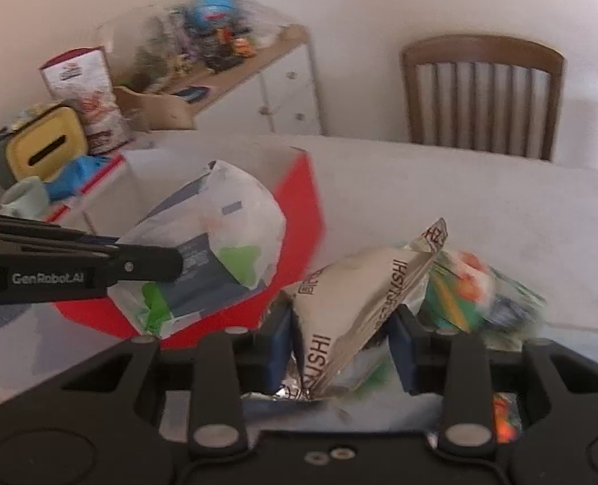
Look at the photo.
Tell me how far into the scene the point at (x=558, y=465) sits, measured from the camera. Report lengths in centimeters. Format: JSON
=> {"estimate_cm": 4.5}
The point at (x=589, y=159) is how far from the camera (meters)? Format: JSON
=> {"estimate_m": 1.081}
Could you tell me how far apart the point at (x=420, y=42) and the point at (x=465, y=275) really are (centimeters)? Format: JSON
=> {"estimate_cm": 92.8}
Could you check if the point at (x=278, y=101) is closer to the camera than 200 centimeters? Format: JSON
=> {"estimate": true}
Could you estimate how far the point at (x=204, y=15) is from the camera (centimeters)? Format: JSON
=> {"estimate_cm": 116.3}
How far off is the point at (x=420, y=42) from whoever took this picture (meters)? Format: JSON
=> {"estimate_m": 1.013}
